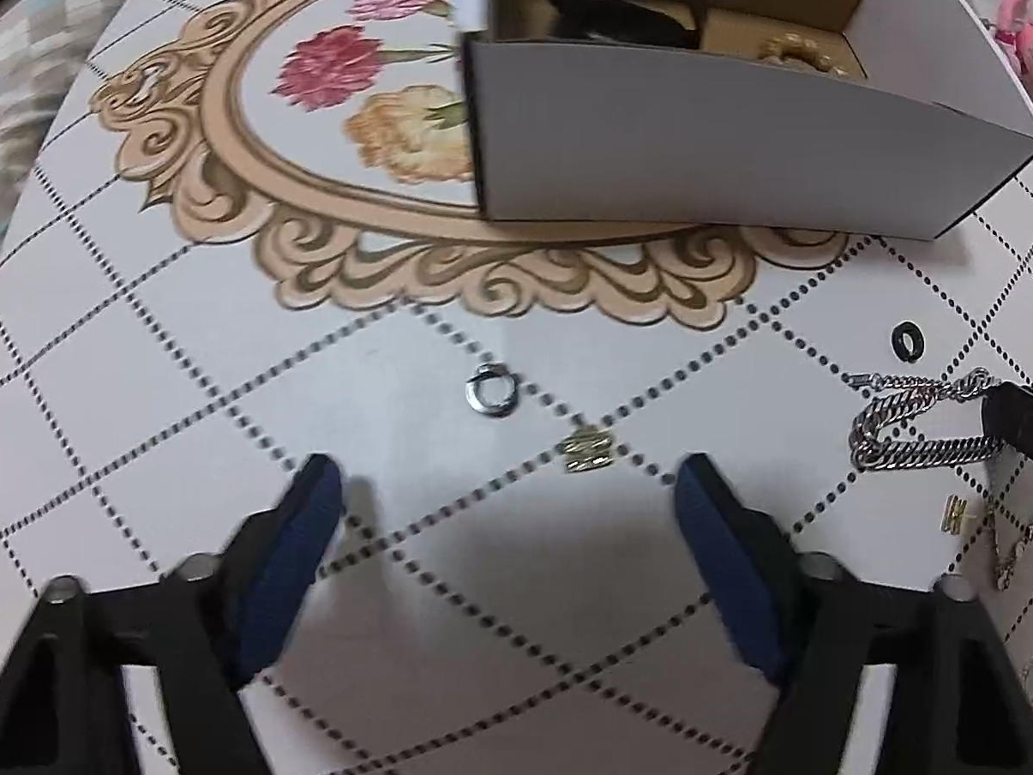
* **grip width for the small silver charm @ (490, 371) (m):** 0.014
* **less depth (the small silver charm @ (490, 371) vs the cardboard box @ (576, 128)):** cardboard box
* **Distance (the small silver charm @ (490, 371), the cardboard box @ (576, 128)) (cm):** 6.7
